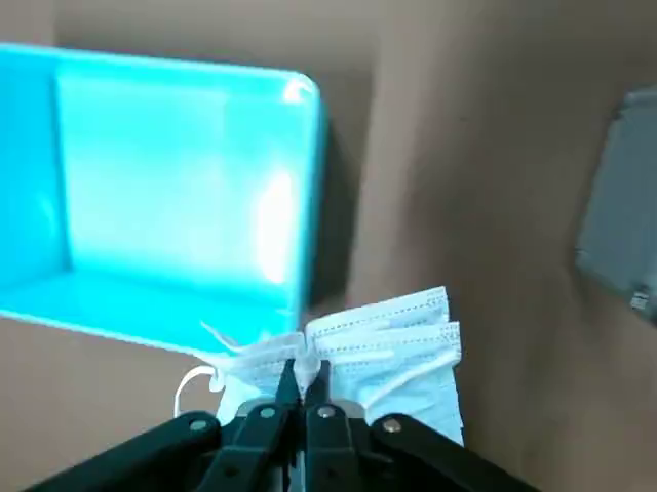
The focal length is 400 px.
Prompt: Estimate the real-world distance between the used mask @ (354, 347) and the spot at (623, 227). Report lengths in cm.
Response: 25.4

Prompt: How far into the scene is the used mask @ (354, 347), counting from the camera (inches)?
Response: 6.6

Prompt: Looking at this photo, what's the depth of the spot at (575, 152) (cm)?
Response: 33.9

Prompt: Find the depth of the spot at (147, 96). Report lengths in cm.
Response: 38.9

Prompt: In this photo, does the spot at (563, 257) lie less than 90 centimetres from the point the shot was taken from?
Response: Yes.

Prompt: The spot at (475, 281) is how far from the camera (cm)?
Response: 38.1

